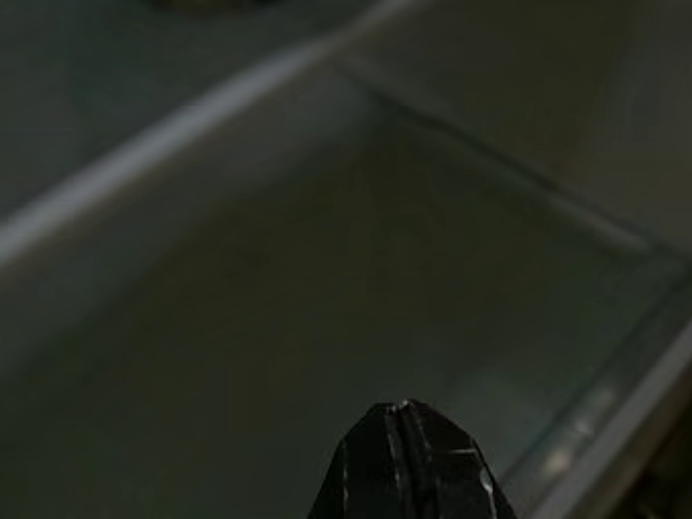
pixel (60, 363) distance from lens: 48 centimetres
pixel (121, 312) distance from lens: 49 centimetres
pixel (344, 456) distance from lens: 9 centimetres
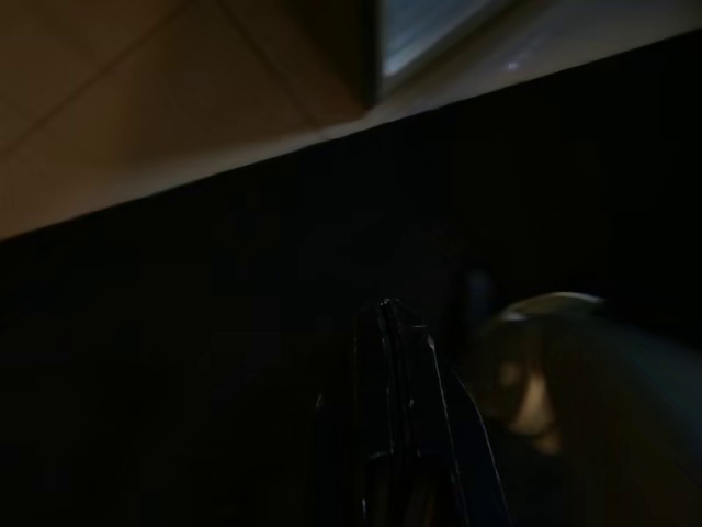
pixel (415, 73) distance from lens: 59 centimetres
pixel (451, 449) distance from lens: 7 centimetres
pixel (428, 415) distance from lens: 7 centimetres
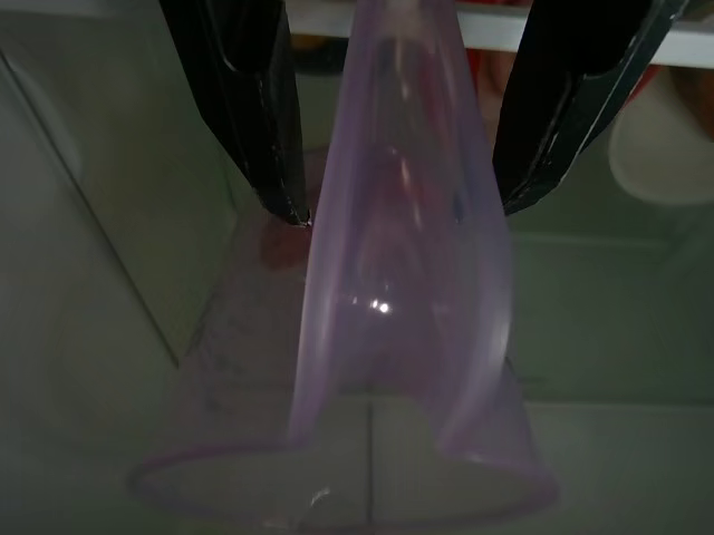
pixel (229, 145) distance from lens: 8 centimetres
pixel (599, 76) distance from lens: 6 centimetres
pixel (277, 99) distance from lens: 7 centimetres
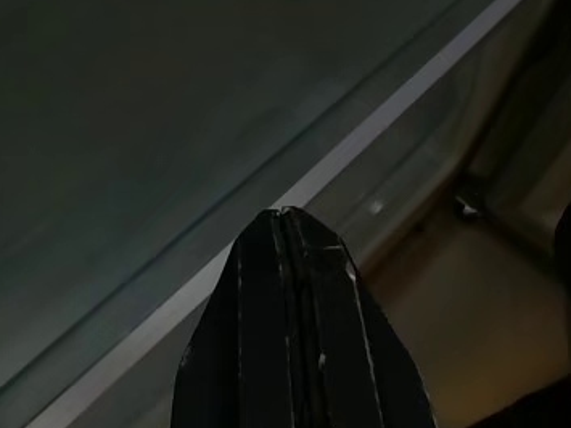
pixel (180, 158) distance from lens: 34 centimetres
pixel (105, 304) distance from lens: 28 centimetres
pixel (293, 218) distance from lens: 10 centimetres
